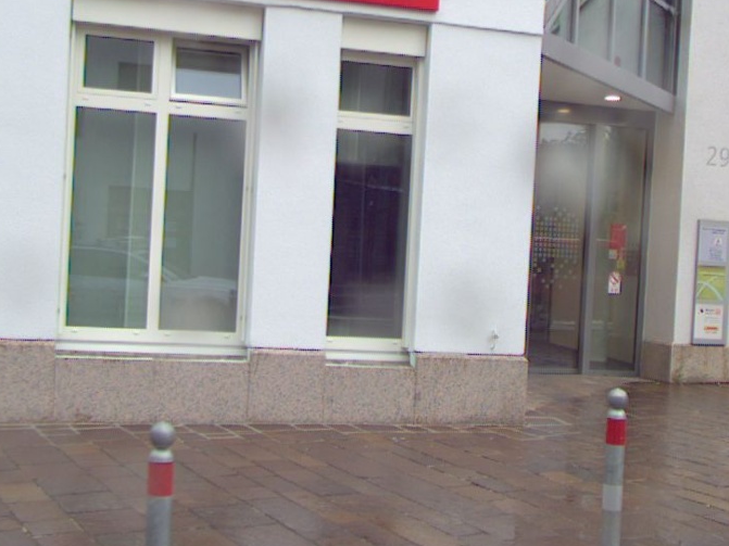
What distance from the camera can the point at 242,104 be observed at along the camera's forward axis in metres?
8.53

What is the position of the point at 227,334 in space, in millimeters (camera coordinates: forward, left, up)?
(8567, 1108, -480)

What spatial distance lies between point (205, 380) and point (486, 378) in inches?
92.7

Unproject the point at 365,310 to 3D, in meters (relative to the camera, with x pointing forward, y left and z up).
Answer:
(9.15, -0.01, -0.31)

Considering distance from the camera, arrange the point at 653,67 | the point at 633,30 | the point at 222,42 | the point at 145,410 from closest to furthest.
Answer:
the point at 145,410
the point at 222,42
the point at 633,30
the point at 653,67

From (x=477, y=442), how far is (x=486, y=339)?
822 millimetres

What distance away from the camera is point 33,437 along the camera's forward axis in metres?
7.87

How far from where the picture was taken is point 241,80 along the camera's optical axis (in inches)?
335

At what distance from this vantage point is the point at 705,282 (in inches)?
494

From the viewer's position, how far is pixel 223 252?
28.3 feet

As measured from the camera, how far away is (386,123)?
9126 millimetres

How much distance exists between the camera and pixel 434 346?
882cm

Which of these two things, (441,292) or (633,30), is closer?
(441,292)

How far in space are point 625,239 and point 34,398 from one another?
8000mm

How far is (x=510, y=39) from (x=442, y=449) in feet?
10.8

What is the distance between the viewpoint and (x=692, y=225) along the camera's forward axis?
12.5 metres

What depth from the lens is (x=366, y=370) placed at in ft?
28.3

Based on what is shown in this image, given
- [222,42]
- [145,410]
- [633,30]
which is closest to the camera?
[145,410]

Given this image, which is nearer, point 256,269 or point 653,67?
point 256,269

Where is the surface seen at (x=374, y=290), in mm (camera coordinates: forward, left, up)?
(8955, -79, -141)

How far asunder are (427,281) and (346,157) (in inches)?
46.4

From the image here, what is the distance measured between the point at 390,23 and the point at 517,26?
1086 mm
